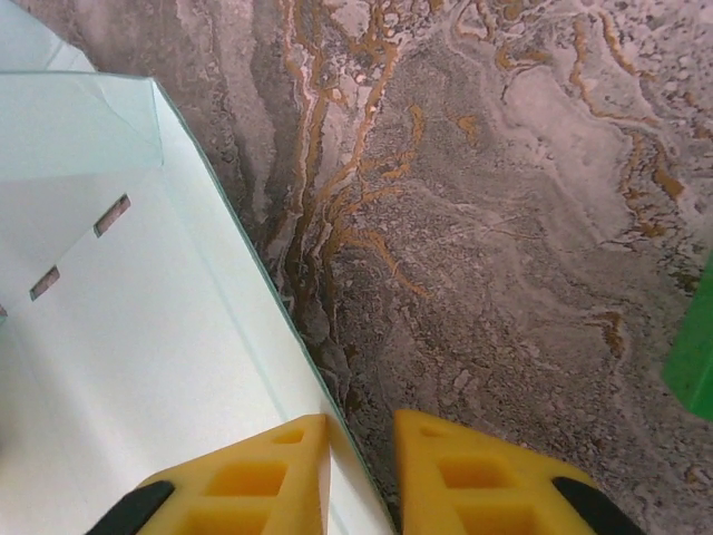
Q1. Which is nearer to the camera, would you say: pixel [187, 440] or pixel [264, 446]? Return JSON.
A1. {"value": "pixel [264, 446]"}

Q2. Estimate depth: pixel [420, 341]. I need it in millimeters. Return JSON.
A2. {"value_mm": 105}

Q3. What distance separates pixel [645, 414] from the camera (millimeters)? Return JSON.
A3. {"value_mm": 87}

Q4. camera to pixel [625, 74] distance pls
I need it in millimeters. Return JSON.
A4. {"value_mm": 85}

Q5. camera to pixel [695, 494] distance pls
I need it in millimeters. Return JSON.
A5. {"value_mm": 85}

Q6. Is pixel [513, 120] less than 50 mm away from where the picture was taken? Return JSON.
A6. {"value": false}

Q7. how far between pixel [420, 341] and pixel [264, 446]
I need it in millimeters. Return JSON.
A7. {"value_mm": 45}

